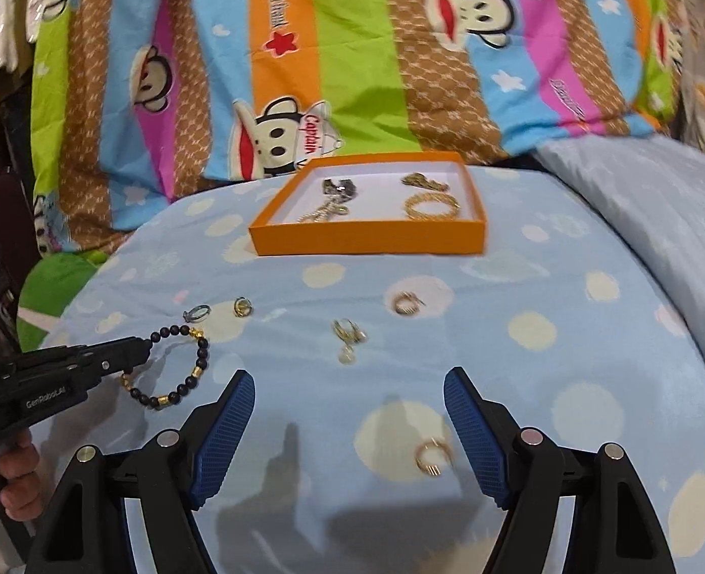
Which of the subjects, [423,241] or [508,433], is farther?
[423,241]

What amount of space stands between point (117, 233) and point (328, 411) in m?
0.66

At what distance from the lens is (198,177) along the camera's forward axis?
0.55 meters

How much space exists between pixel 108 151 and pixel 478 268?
27.48 inches

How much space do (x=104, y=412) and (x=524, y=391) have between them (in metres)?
0.28

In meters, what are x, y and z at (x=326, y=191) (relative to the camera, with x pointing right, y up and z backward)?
(-0.032, 0.120, -0.381)

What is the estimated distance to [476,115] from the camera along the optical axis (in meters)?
0.43

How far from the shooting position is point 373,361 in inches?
7.13

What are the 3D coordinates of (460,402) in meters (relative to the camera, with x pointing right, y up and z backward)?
(0.037, -0.039, -0.098)

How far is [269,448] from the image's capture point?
14.5cm

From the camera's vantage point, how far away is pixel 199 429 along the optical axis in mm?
75

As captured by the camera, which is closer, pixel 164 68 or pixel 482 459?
pixel 482 459

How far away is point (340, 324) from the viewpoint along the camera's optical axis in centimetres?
20.7

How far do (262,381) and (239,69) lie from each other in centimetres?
57.4

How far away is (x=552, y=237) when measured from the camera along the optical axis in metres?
0.25

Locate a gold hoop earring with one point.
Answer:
(431, 456)

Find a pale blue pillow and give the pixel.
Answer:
(676,218)

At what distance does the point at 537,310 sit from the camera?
18.9cm

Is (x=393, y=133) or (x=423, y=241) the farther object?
(x=393, y=133)

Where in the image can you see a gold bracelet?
(431, 206)
